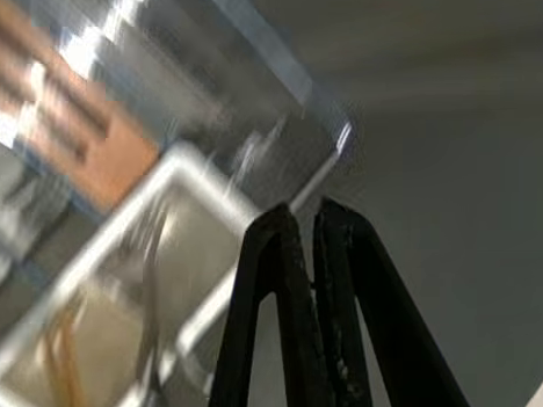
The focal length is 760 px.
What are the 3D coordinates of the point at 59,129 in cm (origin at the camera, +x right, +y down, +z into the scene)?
(-11.1, -3.8, 39.4)

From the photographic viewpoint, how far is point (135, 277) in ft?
1.338

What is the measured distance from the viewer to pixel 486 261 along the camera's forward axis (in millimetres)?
322

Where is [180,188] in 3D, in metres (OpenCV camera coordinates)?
(-0.051, -0.008, 0.412)

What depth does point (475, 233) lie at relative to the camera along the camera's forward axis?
0.343m

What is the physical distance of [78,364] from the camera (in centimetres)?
39.7

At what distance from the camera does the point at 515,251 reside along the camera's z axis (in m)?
0.312

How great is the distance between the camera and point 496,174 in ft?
1.201

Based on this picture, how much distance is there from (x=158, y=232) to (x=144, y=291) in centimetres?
3.4

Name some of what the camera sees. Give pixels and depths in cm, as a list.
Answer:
- cutlery box (115, 305): 40.5 cm

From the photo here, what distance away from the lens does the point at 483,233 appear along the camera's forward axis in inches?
13.31

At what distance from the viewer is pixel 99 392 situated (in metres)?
0.401
